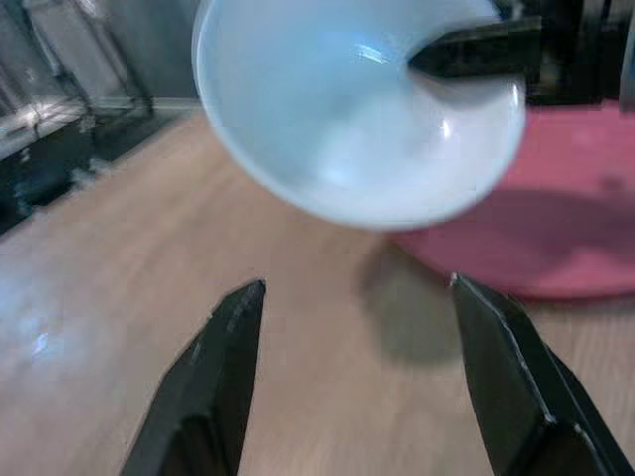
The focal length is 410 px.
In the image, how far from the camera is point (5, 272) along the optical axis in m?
0.393

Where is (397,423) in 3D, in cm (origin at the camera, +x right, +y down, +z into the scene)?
(3.5, 8.7, 18.8)

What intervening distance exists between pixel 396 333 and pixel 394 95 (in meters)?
0.130

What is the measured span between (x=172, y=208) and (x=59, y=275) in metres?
0.118

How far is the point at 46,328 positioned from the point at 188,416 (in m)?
0.315

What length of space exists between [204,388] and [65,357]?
26.9cm

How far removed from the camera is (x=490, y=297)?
89 mm

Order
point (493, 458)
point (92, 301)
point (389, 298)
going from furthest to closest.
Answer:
1. point (92, 301)
2. point (389, 298)
3. point (493, 458)

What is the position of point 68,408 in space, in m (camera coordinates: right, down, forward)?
(-0.153, 0.104, 0.243)

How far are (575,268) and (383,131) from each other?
0.430 ft

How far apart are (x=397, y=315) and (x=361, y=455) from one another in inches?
3.21

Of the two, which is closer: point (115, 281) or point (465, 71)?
point (465, 71)

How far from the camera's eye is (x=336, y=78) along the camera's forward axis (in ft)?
0.688

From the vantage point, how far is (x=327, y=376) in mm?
218

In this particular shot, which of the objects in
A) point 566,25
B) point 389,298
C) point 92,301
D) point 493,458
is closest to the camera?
point 493,458

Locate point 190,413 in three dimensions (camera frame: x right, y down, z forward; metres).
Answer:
(-0.021, 0.028, 0.064)

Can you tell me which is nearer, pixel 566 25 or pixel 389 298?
pixel 566 25

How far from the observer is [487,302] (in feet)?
0.286

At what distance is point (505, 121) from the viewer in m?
0.188

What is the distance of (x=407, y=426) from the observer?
7.32 inches

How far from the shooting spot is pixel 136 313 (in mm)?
298

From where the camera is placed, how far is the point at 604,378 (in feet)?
0.598

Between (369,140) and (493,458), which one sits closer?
(493,458)
